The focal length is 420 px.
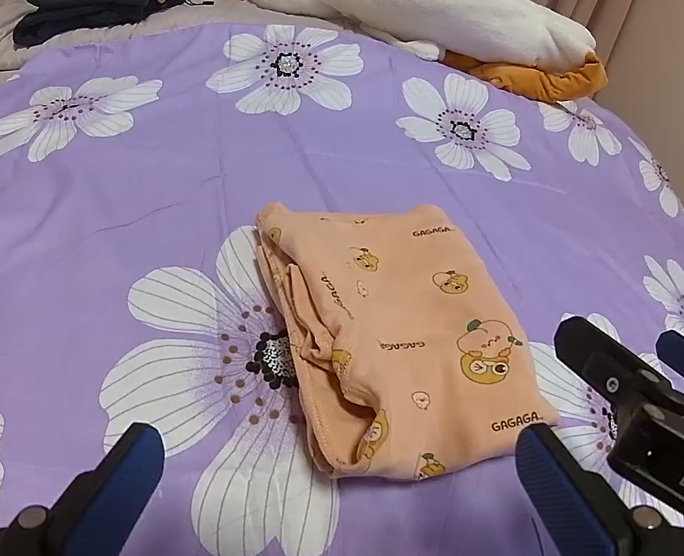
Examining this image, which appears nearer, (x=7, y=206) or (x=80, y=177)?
(x=7, y=206)

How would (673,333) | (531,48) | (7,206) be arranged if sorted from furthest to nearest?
(531,48)
(7,206)
(673,333)

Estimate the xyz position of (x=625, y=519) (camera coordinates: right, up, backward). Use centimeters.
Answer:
(5.8, -4.8, -6.1)

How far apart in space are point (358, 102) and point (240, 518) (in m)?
0.570

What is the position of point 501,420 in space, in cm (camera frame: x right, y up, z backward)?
(9.6, -8.4, -22.9)

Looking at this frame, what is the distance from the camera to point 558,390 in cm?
30.5

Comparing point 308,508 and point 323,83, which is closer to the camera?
point 308,508

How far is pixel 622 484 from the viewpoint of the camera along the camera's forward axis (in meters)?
0.247

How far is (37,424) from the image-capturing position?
192 millimetres

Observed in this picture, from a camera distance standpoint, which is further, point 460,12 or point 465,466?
point 460,12

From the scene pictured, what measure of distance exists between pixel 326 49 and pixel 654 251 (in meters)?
0.636

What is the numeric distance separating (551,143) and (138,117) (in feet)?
2.229

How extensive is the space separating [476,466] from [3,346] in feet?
1.076

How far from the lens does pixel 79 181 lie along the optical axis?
351 millimetres

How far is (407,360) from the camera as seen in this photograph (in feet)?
0.850

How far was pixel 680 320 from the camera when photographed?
442 mm

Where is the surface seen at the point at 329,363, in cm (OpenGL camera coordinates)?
(-0.7, -4.7, -23.2)

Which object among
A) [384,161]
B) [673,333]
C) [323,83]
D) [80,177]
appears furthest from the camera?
[323,83]

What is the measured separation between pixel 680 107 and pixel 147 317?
1.640 m

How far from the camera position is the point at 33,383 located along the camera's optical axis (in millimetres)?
208

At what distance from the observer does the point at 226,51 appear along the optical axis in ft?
1.916

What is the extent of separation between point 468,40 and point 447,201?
0.438 meters

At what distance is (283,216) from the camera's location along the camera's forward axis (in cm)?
31.9
